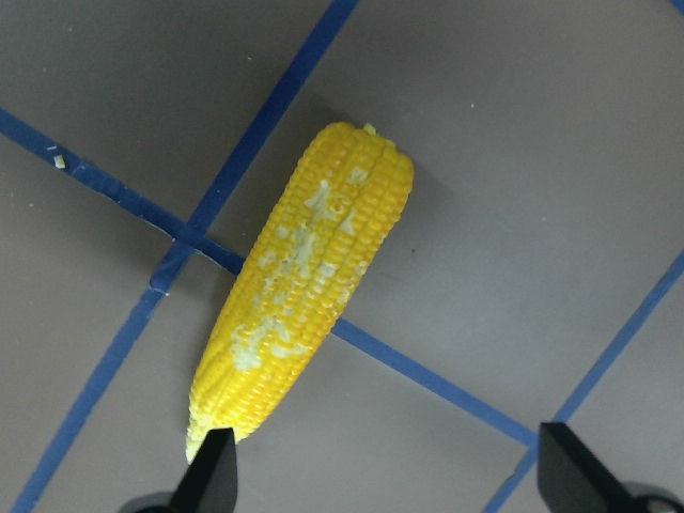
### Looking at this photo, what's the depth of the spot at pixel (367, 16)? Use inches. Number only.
9.2

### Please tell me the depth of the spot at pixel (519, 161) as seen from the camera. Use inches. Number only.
10.2

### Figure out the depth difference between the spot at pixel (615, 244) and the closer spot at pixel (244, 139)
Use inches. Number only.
1.5

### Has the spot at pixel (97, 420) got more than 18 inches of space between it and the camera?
No.

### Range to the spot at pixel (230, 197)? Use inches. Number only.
9.6

